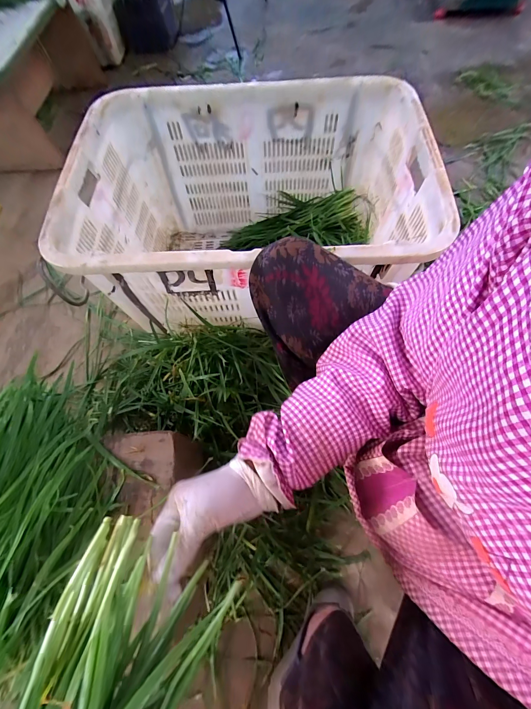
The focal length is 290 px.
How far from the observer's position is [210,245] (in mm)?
908

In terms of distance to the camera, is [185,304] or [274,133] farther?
[274,133]

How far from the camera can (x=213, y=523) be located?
0.826 feet

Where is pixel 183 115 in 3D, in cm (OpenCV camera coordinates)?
(-17.5, -51.2, 62.7)

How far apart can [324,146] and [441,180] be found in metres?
0.391

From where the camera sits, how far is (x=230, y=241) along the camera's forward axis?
2.916 ft

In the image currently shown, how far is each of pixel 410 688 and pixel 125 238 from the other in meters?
0.864

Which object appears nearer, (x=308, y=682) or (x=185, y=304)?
(x=308, y=682)

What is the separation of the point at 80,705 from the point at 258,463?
0.177 meters

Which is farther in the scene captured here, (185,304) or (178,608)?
(185,304)

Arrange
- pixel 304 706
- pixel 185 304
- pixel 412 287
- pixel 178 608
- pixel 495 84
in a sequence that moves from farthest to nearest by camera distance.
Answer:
pixel 495 84, pixel 185 304, pixel 304 706, pixel 412 287, pixel 178 608

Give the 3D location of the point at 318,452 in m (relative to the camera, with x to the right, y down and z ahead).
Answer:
(0.054, 0.101, 0.301)

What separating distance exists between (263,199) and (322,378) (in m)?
0.723

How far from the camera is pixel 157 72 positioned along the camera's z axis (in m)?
1.167

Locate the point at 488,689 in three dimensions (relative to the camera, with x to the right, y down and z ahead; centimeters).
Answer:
(18.0, 26.9, 23.5)

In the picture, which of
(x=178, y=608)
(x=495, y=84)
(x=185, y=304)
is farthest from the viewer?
(x=495, y=84)

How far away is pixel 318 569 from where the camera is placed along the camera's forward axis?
578mm

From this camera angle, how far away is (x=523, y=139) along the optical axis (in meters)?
1.050

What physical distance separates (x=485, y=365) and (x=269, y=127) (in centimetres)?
75.6

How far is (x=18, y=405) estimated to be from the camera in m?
0.463

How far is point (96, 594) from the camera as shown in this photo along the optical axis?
0.671 feet

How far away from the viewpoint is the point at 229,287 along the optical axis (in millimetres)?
542

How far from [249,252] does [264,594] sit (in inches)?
25.03
